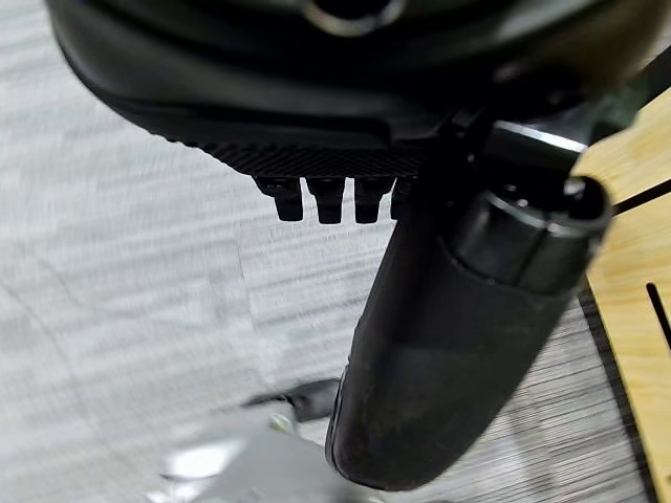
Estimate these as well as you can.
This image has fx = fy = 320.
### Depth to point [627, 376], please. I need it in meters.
0.573 meters

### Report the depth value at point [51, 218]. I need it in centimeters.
63.7 centimeters

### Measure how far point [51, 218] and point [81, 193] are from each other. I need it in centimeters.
7.4 centimeters

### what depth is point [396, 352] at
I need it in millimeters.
61 millimeters

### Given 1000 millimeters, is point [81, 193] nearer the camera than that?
yes

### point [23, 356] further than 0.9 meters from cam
no

